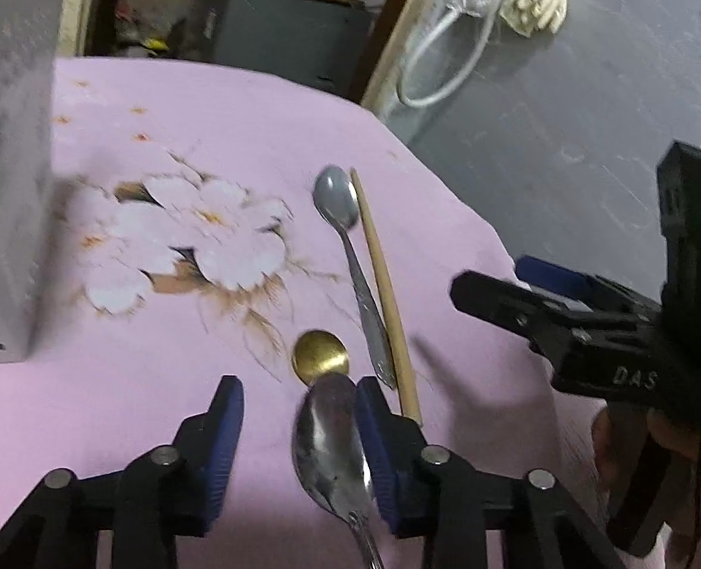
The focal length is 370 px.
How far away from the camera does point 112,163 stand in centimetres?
19.4

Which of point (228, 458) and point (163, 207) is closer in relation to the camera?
point (228, 458)

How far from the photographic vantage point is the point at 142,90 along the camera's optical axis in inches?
10.37

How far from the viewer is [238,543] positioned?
96 mm

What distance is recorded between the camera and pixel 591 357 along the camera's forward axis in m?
0.098

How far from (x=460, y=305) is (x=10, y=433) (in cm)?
18.9

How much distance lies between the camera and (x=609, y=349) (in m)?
0.097

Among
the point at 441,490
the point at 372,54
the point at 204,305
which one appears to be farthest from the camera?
the point at 372,54

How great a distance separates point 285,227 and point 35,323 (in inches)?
5.93

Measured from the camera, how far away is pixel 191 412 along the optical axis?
0.121m

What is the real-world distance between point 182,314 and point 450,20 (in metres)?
0.751

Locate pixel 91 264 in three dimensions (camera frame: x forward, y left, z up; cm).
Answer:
(14.2, 12.1, 1.0)

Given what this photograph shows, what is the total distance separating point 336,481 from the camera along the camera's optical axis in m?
0.118

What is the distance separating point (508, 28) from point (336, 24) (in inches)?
22.86

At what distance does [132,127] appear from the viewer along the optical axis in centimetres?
22.5

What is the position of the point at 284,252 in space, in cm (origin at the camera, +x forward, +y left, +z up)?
(20.4, 3.7, 1.8)

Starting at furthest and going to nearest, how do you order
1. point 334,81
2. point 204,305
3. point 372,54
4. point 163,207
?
point 334,81, point 372,54, point 163,207, point 204,305

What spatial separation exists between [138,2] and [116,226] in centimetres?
191.4

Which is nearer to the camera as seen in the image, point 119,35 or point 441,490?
point 441,490

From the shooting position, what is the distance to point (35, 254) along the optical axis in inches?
4.47

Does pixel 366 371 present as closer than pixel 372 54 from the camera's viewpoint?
Yes

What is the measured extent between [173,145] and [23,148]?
0.513 ft

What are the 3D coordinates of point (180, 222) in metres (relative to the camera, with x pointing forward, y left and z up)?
(0.186, 0.094, 0.036)
